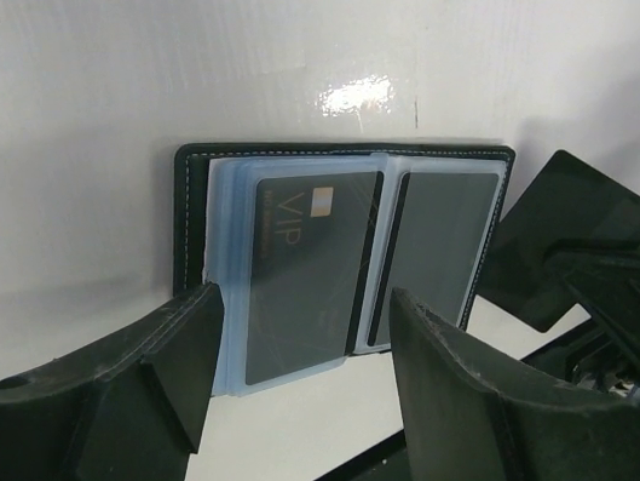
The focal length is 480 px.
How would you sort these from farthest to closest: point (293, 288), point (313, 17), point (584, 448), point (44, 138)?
point (293, 288) → point (313, 17) → point (44, 138) → point (584, 448)

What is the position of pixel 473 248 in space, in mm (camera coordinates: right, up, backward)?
(76, -4, -233)

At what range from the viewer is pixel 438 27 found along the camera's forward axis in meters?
0.180

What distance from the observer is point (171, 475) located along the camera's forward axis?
0.102 m

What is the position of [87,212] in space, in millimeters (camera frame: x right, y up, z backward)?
(-71, 9, -144)

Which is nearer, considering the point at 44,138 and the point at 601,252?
the point at 44,138

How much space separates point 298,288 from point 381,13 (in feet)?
0.345

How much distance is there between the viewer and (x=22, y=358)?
6.00 inches

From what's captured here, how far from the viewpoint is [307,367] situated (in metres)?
0.207

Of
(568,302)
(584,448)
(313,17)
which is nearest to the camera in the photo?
(584,448)

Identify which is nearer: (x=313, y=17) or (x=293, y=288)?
(x=313, y=17)

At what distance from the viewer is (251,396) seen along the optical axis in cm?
21.2

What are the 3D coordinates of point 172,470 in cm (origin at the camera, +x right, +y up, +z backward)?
(-3.2, -5.0, -10.2)

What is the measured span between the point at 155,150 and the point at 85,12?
0.135ft

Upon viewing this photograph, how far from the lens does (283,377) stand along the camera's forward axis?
0.663 ft

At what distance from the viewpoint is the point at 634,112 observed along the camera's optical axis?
270mm

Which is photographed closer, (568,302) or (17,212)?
(17,212)

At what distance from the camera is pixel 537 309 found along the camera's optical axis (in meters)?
0.247

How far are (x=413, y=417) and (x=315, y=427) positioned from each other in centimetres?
14.9

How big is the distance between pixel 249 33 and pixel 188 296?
8.2cm

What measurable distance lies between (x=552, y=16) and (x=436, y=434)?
19.7cm

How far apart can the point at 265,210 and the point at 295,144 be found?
0.026 meters

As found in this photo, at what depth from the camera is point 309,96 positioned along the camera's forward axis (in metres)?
0.165
